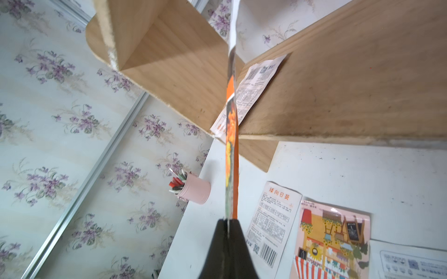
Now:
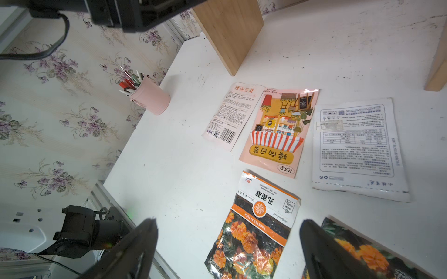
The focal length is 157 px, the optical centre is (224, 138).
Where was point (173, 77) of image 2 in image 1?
[212, 162]
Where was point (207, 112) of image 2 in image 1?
[244, 213]
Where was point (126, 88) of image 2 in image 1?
[174, 187]
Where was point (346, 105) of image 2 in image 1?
[418, 253]
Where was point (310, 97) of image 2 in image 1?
[360, 225]
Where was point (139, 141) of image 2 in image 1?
[186, 232]
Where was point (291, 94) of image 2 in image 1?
[334, 214]
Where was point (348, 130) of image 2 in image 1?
out of view
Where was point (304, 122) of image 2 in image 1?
[360, 264]
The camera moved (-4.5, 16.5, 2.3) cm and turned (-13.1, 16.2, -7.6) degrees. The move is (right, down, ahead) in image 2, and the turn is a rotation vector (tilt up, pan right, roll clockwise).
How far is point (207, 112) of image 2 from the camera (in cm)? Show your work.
Same point in image 1: (244, 213)
Lens distortion: small, but non-square pixels can throw off triangulation
Depth ~ 46.2 cm
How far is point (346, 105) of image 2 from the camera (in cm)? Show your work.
Same point in image 1: (418, 253)
Lens distortion: small, but non-square pixels can throw off triangulation
Depth ~ 27.3 cm
